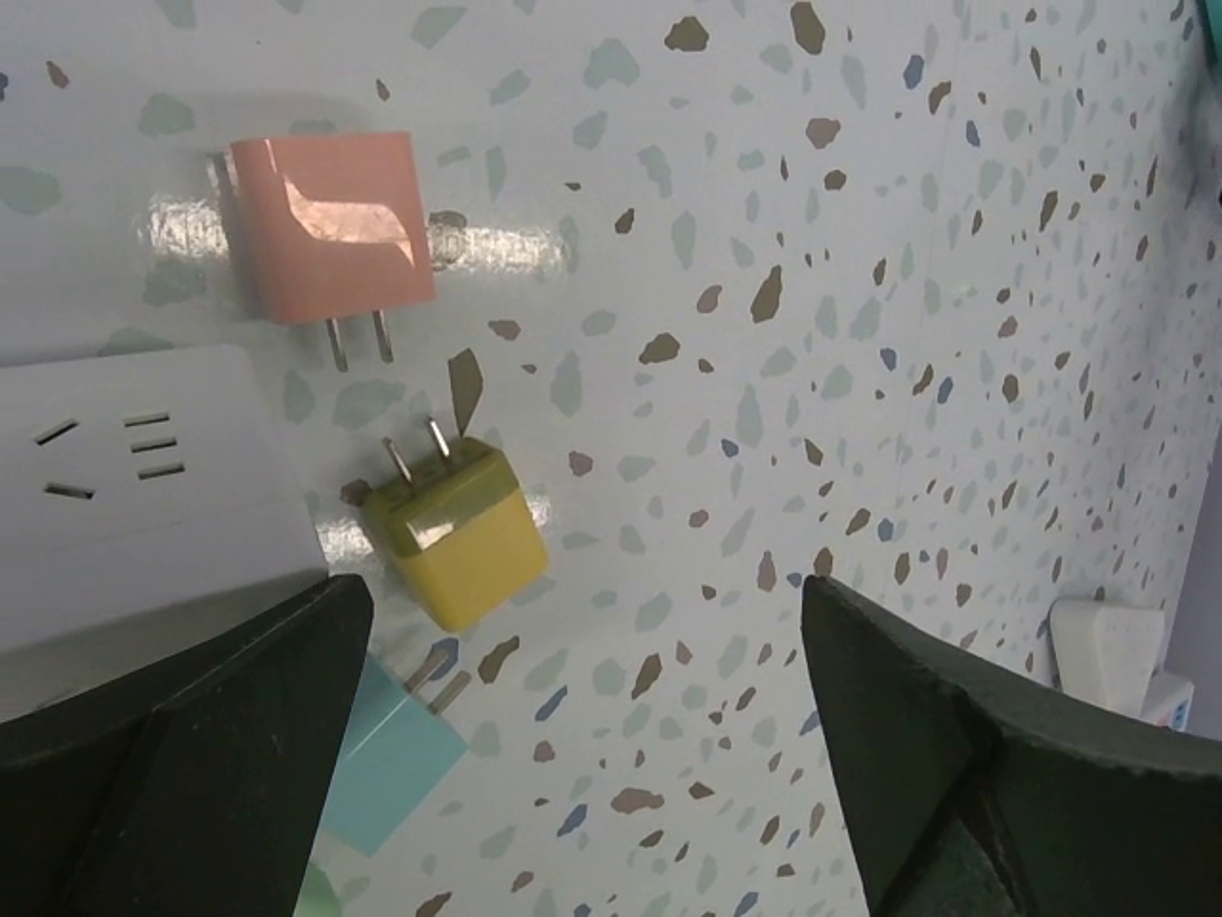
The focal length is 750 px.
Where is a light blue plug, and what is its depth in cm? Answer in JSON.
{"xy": [392, 755], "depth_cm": 21.7}
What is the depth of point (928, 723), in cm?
8.8
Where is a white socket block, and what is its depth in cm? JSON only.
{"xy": [134, 478], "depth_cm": 13.2}
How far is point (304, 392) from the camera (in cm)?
20.5
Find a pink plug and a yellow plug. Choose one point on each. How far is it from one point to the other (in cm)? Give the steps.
Pink plug: at (325, 230), depth ≈ 17.5 cm
Yellow plug: at (459, 535), depth ≈ 21.3 cm
Gap across the image ≈ 7.9 cm
Depth gap = 21.3 - 17.5 = 3.8 cm
Distance = √(gap across the image² + depth gap²) = √(7.9² + 3.8²) = 8.8 cm
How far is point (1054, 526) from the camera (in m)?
0.51
